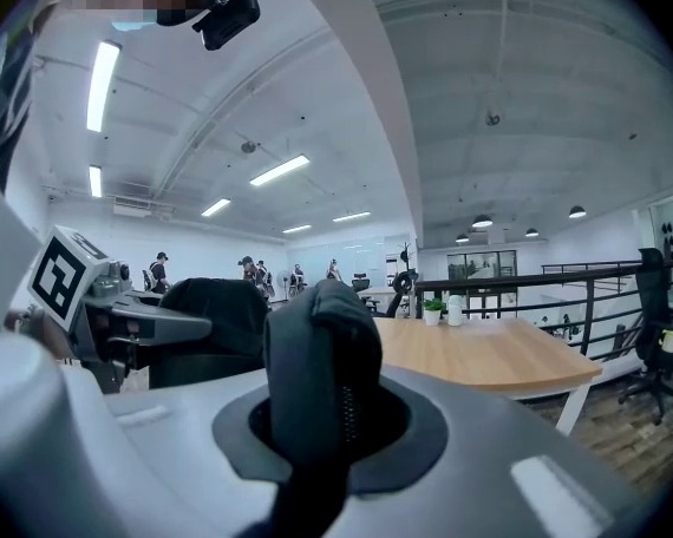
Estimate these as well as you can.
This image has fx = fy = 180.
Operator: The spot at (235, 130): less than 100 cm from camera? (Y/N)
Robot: N
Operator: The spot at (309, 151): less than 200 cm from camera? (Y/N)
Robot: N
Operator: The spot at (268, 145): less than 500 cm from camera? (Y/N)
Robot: Y
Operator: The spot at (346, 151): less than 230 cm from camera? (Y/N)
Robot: N
